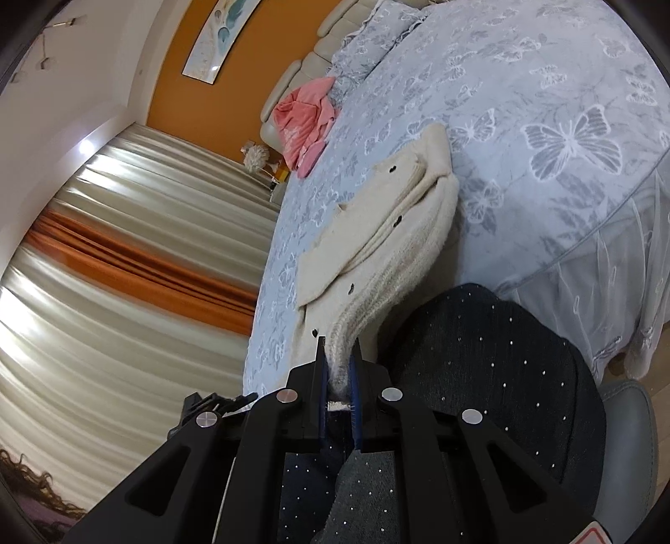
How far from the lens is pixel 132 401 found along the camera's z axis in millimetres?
1030

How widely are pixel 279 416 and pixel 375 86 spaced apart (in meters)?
1.313

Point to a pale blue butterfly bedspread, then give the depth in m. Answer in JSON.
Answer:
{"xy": [524, 104], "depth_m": 0.250}

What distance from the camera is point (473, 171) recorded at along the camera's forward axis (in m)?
0.323

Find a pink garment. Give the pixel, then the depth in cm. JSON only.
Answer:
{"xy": [305, 121], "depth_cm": 147.3}

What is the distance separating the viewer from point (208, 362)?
1445mm

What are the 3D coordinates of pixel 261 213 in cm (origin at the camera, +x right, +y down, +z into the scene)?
(-72.1, -63.5, 228.5)

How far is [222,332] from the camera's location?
158.2 centimetres

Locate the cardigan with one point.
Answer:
(389, 234)

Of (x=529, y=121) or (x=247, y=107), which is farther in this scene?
(x=247, y=107)

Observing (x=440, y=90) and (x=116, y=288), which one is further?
(x=116, y=288)

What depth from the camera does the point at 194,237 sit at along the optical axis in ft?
5.791

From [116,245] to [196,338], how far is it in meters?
0.891

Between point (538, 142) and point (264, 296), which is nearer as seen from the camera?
point (538, 142)

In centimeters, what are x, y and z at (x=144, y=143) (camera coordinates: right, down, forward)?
(-197.3, -141.1, 180.5)

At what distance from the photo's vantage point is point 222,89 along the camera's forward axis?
1743 mm

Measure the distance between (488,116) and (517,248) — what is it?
0.854 ft

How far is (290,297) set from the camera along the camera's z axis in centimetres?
80.4

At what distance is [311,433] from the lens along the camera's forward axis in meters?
0.070

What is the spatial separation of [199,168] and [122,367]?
75.61 inches
